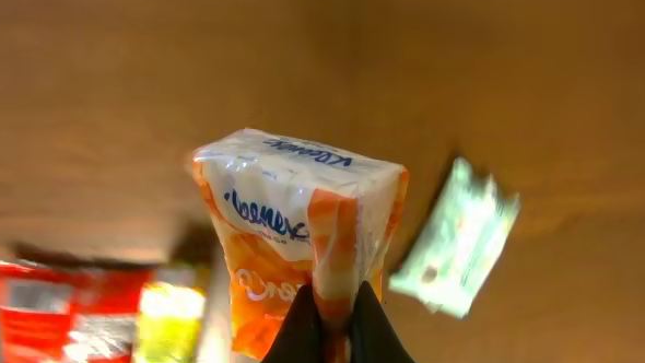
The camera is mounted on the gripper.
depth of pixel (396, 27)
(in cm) ~33 centimetres
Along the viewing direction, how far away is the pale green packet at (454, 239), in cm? ~35 centimetres
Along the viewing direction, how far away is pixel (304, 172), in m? ~0.09 metres
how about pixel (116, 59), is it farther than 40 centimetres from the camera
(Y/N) N
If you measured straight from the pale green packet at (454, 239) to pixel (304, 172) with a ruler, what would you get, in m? ~0.30 metres
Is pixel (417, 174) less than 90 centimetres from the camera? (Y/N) Y
